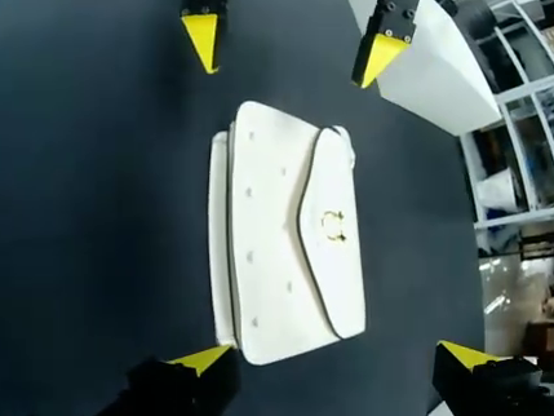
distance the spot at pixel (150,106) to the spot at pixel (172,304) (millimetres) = 178
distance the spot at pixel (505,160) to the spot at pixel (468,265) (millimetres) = 2454
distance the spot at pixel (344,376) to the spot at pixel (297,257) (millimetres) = 165
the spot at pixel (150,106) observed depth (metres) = 0.230
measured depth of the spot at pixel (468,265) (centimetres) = 46.6
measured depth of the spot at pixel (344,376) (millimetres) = 255
